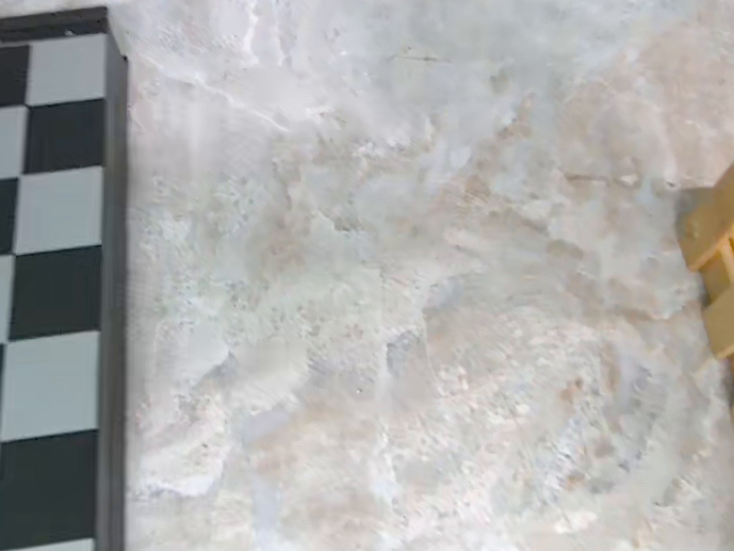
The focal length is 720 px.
Identify whichever of the spot at <645, 284> and the spot at <30, 307> lies farther from the camera.
That would be the spot at <645, 284>.
Can you estimate how far the spot at <110, 99> is from the spot at <30, 307>? No need to be exact.
It comes to 100 mm.
Depth reading at the spot at <380, 391>? No need to be exact.
Looks like 309 mm.
Range to the spot at <720, 420>? No need to be exact.
Its depth is about 307 mm.
What depth does the camera see the spot at <71, 109> at? No need to be exact.
Somewhere near 317 mm.
Distance of the spot at <110, 99> from the lens? No need to be exact.
Its depth is about 327 mm.
what depth is the spot at <245, 288> at
No need to be exact.
About 326 mm from the camera.
